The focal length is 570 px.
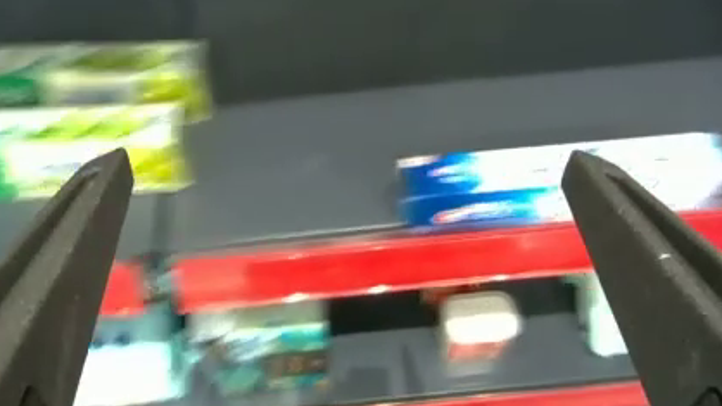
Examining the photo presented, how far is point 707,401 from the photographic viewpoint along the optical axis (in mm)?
85

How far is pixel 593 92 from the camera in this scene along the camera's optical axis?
0.452 m

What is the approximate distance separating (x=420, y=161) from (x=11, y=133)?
0.273 meters

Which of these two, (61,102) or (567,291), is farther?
(567,291)

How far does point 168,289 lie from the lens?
37.7 centimetres

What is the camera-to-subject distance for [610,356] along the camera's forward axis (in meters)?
0.755

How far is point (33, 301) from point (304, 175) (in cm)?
32.8

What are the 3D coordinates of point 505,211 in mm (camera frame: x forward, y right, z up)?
(364, 88, -6)

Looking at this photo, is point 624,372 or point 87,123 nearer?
point 87,123

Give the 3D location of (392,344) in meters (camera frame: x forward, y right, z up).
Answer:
(0.764, 0.040, -0.189)

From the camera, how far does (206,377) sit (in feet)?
2.387

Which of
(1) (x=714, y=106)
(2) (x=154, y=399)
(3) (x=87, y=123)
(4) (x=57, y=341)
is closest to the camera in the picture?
(4) (x=57, y=341)

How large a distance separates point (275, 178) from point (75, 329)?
1.029ft

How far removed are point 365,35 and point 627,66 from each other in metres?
0.213

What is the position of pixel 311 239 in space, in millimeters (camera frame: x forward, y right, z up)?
(370, -33, -24)

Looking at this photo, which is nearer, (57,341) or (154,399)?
(57,341)

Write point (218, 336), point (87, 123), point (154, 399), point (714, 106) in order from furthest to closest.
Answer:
point (154, 399), point (218, 336), point (714, 106), point (87, 123)

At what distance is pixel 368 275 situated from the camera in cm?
38.1

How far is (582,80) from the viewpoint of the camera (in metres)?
0.461

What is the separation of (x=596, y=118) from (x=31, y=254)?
0.420m

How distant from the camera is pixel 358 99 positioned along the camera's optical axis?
1.485 ft

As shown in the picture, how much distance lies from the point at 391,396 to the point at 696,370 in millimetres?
677

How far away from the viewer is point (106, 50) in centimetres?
41.4
